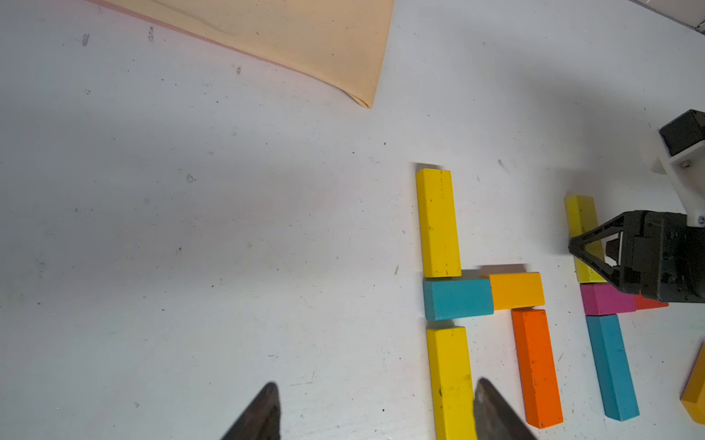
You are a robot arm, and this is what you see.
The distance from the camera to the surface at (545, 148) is 0.349 metres.
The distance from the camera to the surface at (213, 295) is 0.218 metres.
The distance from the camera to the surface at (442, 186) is 0.275 metres.
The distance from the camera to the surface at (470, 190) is 0.302 metres.
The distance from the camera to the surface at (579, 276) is 0.315 metres.
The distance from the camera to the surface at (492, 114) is 0.335 metres.
